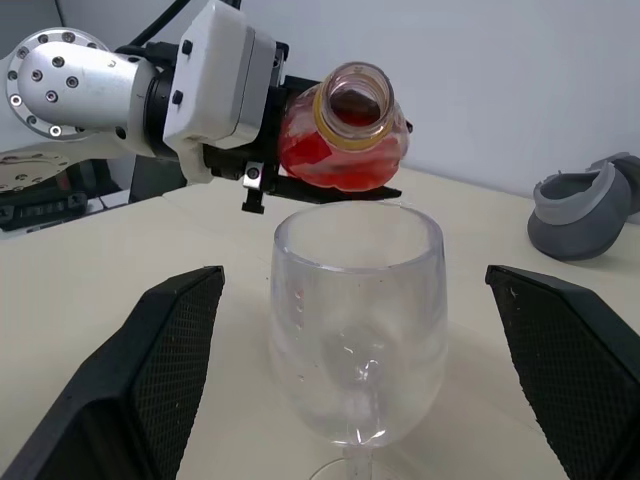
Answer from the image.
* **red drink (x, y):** (321,161)
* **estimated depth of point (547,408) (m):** 0.08
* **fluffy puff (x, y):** not found
